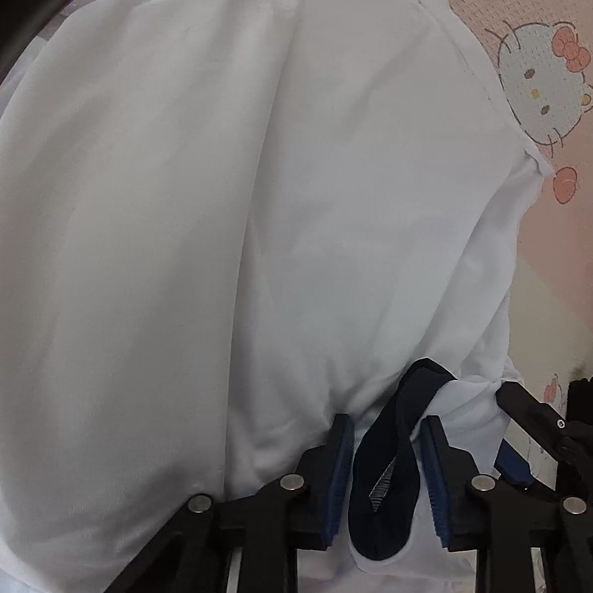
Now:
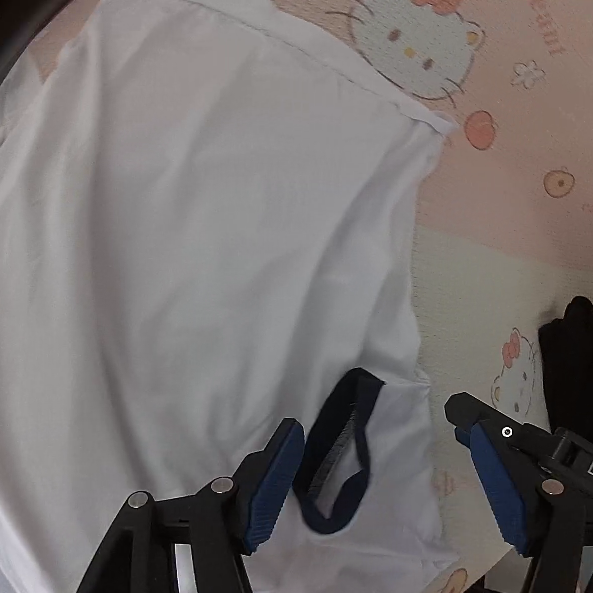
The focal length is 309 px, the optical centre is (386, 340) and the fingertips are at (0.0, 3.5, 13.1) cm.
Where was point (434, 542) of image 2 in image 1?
[459, 564]
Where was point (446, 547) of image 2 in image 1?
[467, 570]
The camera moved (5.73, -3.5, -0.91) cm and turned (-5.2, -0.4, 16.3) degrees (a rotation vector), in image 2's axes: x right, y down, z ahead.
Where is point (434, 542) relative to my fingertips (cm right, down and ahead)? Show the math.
Same point in image 1: (459, 564)
Lens distortion: too large to triangulate
Depth ≈ 20.0 cm
Right of the camera ≈ 3.7 cm
Down from the camera ≈ 15.7 cm
Offset = (right, down, depth) − fingertips = (3.7, 15.7, 20.0) − (0.0, 3.5, 13.1) = (3.7, 12.2, 6.9) cm
Would the fingertips close on that exact spot? no
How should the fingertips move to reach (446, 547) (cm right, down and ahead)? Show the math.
Same point in image 1: (467, 570)
Lens distortion: too large to triangulate
Depth ≈ 21.3 cm
Right of the camera ≈ 5.0 cm
Down from the camera ≈ 17.4 cm
Offset = (right, down, depth) − fingertips = (5.0, 17.4, 21.3) − (0.0, 3.5, 13.1) = (5.0, 13.9, 8.2) cm
Would the fingertips close on that exact spot? no
